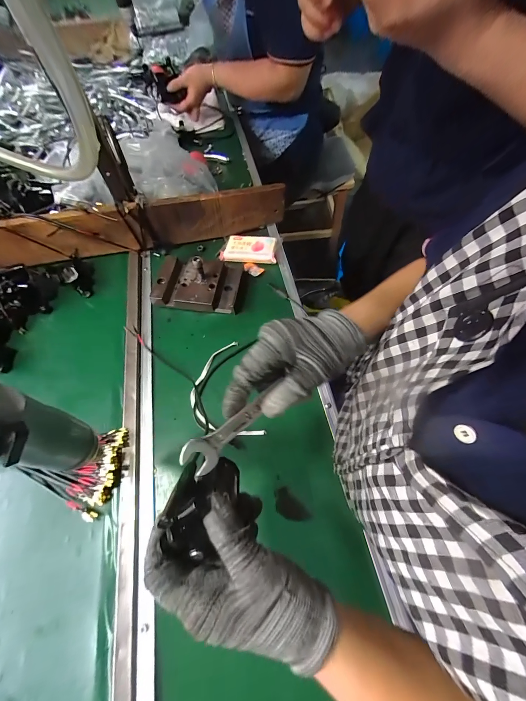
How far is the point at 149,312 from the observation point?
0.495m

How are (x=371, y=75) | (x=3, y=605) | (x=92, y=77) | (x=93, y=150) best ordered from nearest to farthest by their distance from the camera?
(x=3, y=605), (x=93, y=150), (x=92, y=77), (x=371, y=75)

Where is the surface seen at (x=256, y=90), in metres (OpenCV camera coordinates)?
(-0.015, -0.612, 0.656)

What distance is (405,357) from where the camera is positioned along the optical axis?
235 millimetres

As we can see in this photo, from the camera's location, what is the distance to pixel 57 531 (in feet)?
1.098

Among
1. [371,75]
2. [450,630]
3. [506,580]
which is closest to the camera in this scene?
[506,580]

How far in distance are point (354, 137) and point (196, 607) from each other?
1590mm

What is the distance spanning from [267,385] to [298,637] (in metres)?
0.166

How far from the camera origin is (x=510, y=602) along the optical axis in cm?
13.3

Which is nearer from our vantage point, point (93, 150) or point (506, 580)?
point (506, 580)

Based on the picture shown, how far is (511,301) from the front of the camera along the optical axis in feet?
0.561

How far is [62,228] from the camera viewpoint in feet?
1.568

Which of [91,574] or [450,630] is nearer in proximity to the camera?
[450,630]

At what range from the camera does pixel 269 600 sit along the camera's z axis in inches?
6.71

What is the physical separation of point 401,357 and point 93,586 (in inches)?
16.23

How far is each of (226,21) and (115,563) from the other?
1064 millimetres

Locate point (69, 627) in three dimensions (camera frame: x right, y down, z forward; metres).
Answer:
(-0.209, 0.298, 0.300)

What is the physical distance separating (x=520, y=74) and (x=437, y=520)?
13.73 inches

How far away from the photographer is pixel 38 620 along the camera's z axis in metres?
0.302

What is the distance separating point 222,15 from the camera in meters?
0.621

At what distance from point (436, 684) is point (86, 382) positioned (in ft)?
1.825

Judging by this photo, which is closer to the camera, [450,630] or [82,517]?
[450,630]

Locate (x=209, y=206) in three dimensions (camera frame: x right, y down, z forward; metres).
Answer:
(-0.097, -0.259, 0.500)
